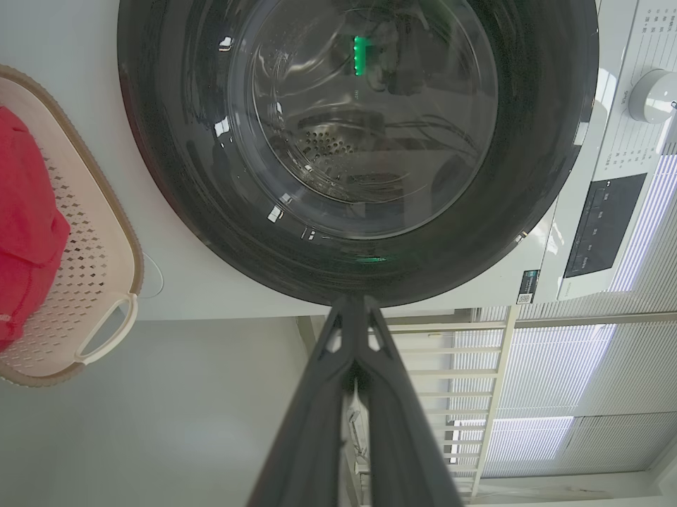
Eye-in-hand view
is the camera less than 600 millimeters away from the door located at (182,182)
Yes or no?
yes

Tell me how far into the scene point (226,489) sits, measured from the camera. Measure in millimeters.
Close to 1015 millimeters.

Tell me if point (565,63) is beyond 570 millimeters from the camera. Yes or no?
no

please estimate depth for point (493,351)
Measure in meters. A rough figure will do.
It's about 1.72 meters away.

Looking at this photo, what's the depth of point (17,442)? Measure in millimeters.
That's 446 millimeters.

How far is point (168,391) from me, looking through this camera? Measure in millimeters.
Roughly 766 millimeters from the viewpoint.

